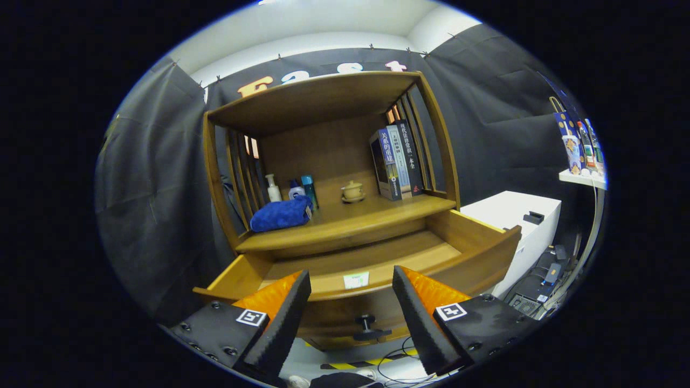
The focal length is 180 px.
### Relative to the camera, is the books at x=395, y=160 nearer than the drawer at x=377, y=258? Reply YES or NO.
NO

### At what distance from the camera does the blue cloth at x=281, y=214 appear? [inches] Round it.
It's about 19in away.

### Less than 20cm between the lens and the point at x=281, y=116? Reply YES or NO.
NO

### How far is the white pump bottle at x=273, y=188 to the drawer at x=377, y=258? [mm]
Approximately 497mm.

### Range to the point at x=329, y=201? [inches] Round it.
Approximately 30in.

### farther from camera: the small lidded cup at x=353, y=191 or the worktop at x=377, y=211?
That's the small lidded cup.

